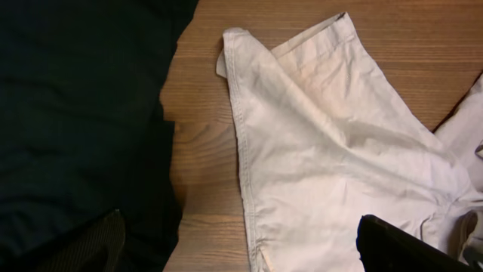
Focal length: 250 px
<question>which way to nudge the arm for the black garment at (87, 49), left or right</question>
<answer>left</answer>
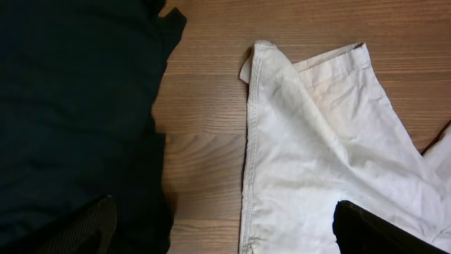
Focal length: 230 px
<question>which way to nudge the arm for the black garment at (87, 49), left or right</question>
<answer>left</answer>
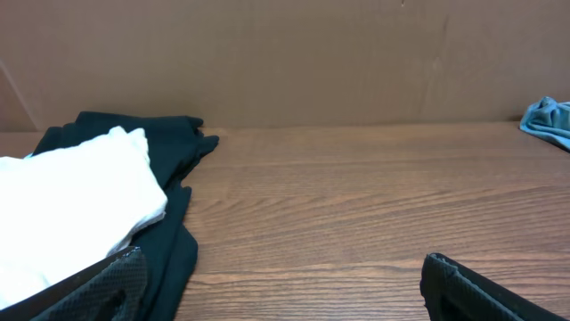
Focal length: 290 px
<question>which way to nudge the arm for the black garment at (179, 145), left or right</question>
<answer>left</answer>
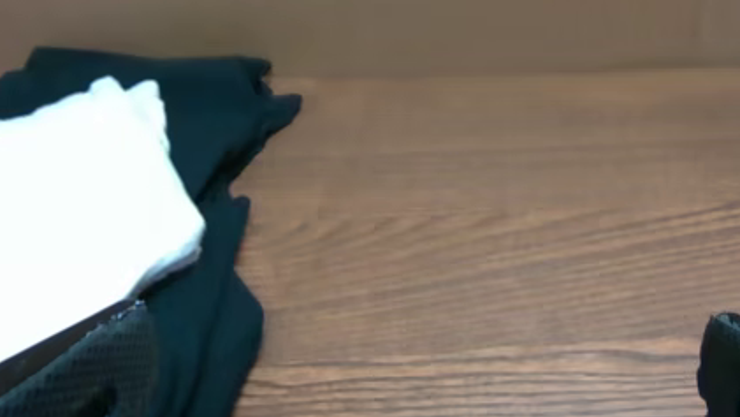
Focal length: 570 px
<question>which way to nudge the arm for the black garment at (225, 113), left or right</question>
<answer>left</answer>
